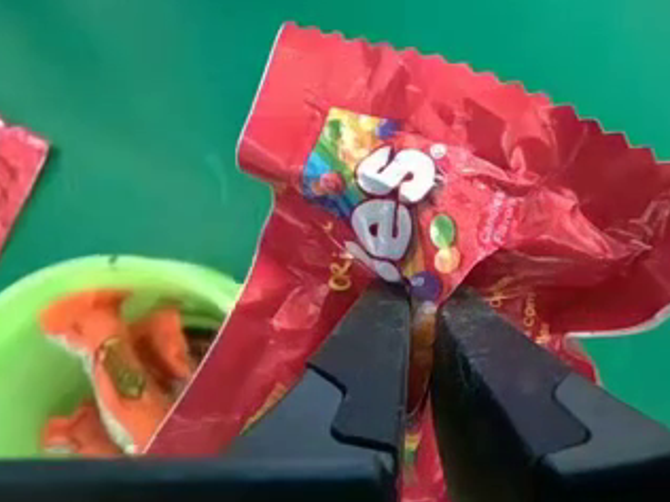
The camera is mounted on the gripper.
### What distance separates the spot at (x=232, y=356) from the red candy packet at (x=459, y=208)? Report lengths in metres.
They're about 0.044 metres apart.

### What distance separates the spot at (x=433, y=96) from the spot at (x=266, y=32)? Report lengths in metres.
They're about 0.300 metres apart.

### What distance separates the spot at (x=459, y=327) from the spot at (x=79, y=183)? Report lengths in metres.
They're about 0.347 metres apart.

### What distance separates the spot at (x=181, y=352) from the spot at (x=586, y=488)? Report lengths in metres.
They're about 0.273 metres apart.

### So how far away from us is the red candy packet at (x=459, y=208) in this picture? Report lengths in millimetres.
That's 102 millimetres.

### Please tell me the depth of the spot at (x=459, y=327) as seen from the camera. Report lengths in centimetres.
Close to 8.8 centimetres.

